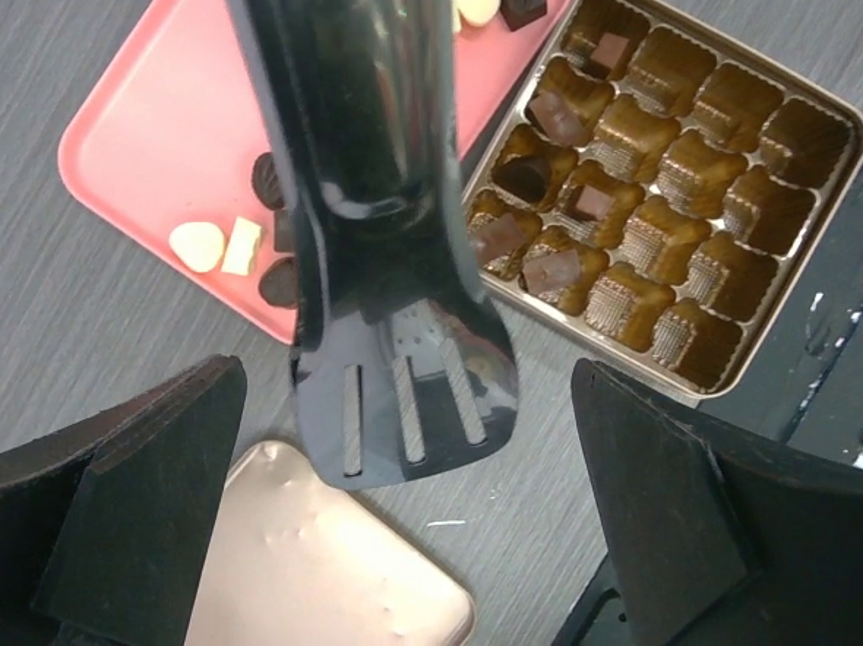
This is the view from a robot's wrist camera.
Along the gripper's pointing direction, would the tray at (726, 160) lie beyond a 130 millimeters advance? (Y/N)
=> Y.
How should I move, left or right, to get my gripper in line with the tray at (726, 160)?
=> Right.
